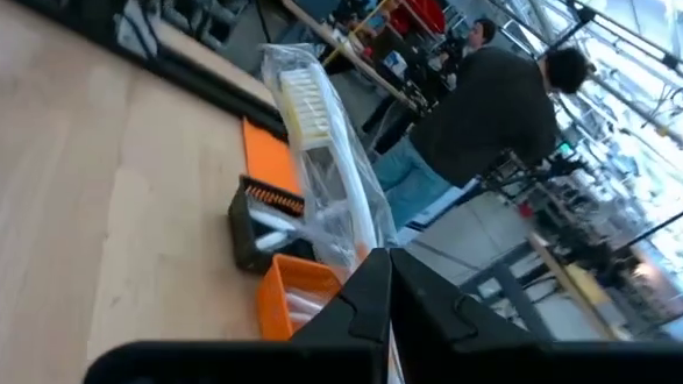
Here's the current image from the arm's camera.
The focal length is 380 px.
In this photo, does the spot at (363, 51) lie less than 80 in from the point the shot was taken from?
No
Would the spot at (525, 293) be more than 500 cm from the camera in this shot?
No
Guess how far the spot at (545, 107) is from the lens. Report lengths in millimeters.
~1519 mm
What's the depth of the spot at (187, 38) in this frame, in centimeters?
~66.8 cm
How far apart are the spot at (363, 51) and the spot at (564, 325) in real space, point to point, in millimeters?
~2195 mm
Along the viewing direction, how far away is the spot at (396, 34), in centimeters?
~267.4 cm
